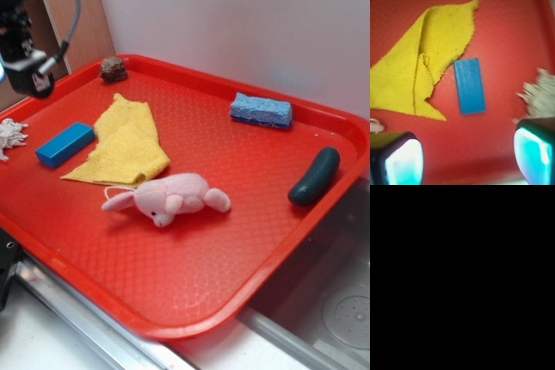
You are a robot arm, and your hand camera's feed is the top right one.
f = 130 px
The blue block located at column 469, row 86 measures one inch across.
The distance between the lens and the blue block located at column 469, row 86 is six inches.
